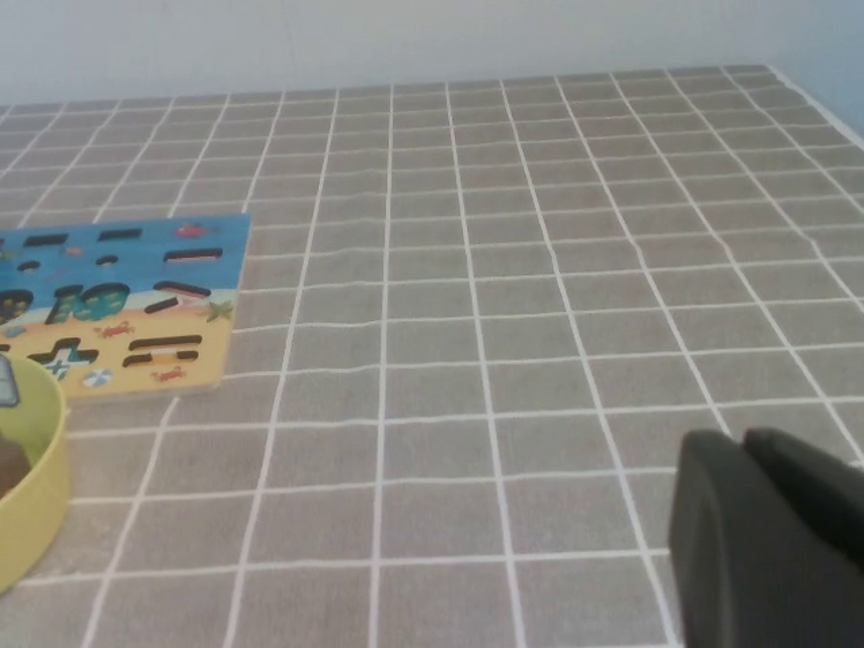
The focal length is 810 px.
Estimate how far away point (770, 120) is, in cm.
59.3
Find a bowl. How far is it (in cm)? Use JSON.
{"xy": [22, 536], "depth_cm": 27.9}
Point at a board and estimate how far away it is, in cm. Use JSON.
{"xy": [122, 307], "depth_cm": 43.6}
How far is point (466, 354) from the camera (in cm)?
38.6
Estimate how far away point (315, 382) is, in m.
0.377
